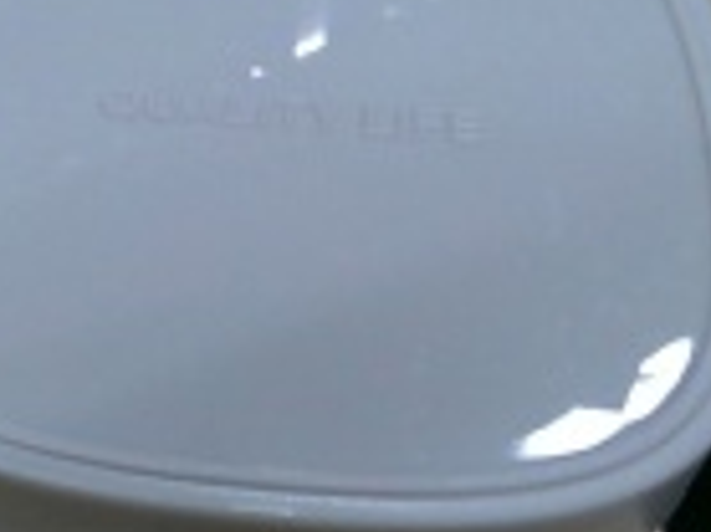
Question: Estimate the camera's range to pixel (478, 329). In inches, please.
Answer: 3.2 inches from the camera.

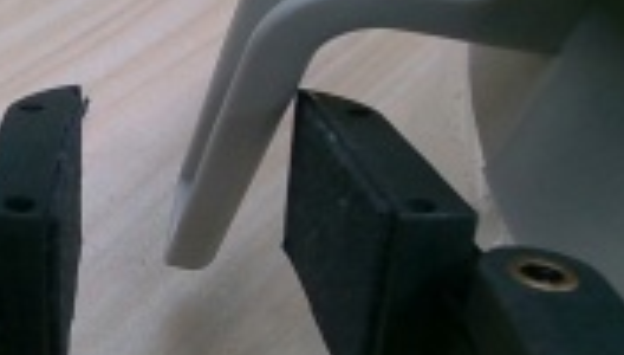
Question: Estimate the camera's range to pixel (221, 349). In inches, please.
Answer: 6.1 inches from the camera.

